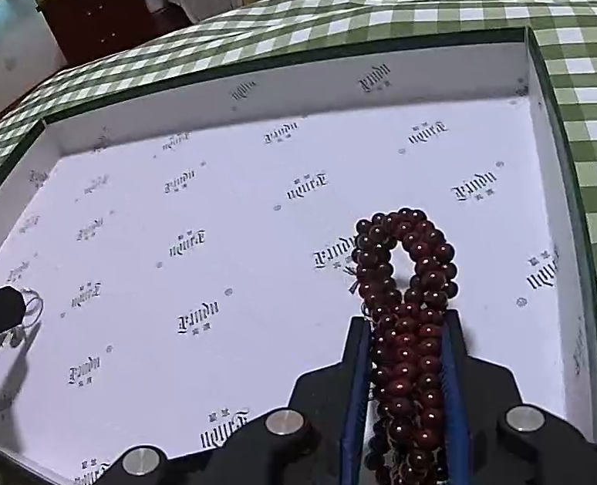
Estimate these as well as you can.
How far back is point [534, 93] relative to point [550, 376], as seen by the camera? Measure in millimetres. 60
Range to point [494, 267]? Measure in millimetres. 148
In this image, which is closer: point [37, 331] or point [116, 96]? point [37, 331]
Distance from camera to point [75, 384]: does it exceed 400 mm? no
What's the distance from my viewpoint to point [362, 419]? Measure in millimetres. 86
